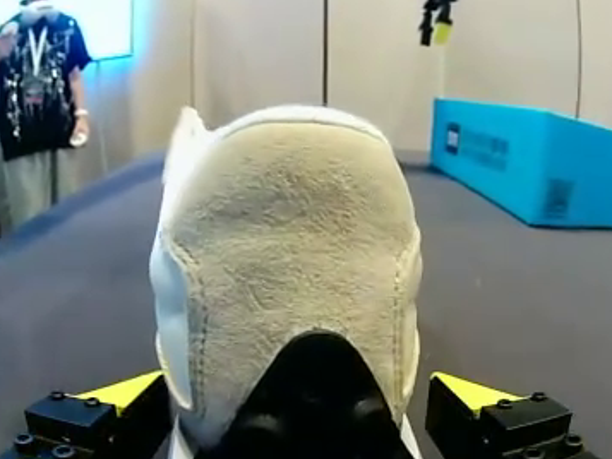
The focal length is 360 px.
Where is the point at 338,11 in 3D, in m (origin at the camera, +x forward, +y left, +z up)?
(1.447, -0.153, 1.012)

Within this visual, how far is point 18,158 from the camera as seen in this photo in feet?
3.524

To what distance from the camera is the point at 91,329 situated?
0.613ft

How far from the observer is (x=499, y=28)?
1.479m

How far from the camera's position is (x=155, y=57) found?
1.749 meters

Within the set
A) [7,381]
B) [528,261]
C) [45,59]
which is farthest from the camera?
[45,59]

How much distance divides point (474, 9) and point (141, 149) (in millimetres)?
2037

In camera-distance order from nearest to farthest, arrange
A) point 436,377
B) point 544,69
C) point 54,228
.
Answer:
point 436,377 → point 54,228 → point 544,69

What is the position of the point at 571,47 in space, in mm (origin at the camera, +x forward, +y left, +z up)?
(1379, -1440, 1015)

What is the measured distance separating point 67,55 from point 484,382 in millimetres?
1644

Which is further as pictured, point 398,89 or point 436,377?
point 398,89

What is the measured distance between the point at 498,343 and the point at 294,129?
0.187 metres

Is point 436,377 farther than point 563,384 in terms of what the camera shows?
No

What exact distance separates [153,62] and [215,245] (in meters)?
2.120

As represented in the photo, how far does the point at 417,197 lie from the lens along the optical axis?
1.546 ft

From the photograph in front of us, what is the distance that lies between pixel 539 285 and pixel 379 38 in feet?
5.270

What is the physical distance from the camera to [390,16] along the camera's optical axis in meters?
1.492

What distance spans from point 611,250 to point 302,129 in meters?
0.439

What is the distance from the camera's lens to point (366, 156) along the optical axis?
0.214ft

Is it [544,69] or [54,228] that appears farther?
[544,69]

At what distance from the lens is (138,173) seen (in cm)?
61.5

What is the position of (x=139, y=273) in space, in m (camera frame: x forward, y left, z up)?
(0.258, 0.129, -0.033)

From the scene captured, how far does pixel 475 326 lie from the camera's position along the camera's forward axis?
201 mm
